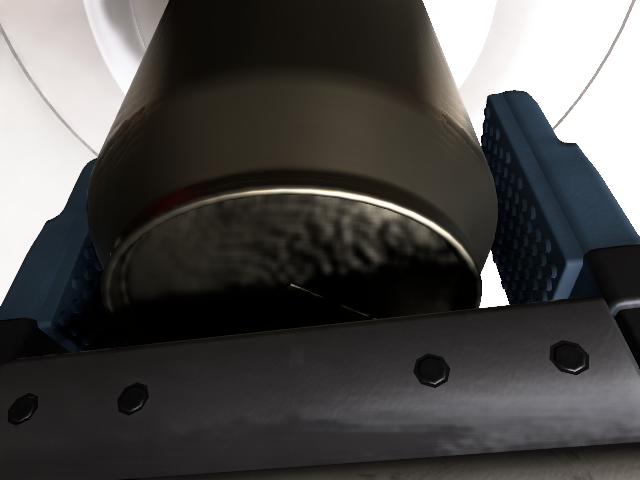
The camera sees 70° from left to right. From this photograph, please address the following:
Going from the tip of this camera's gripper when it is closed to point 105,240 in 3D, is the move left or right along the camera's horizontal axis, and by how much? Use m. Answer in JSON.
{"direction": "left", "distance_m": 0.032}

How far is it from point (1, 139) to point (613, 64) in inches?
10.82

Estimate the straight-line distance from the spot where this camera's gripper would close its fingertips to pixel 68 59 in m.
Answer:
0.110

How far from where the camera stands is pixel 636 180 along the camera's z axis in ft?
0.795

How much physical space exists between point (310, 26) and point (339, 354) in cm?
5.1

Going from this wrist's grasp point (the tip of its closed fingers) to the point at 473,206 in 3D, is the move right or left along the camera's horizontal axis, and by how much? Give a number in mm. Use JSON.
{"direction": "right", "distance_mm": 28}

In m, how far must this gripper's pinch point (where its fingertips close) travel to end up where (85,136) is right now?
0.119

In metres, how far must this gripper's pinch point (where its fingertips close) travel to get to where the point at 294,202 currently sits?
0.068

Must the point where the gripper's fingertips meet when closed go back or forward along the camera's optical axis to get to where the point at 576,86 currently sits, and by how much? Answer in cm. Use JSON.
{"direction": "forward", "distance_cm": 5.1}

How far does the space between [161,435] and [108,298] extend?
2.5 centimetres

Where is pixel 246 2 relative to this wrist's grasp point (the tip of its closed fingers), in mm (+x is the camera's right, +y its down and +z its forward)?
(-9, -24, -52)

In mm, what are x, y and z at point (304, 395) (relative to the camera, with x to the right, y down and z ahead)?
(-2, 21, 62)

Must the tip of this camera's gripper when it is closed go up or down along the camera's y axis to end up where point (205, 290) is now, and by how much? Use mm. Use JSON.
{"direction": "down", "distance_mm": 26}

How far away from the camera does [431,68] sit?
7.9 cm

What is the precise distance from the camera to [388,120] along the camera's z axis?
6.4cm

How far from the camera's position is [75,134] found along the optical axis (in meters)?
0.192

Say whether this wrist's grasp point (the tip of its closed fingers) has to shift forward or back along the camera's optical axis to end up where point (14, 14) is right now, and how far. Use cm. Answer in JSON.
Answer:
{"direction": "forward", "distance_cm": 2.5}

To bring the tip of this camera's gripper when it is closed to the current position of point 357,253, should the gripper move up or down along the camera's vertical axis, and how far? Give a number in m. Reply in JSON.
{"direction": "down", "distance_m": 0.020}

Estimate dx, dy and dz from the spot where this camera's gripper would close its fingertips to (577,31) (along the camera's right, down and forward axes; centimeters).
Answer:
(9.7, -5.8, 3.5)

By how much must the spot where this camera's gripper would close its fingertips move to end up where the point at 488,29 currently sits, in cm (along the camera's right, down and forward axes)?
(6.7, -6.3, 4.3)
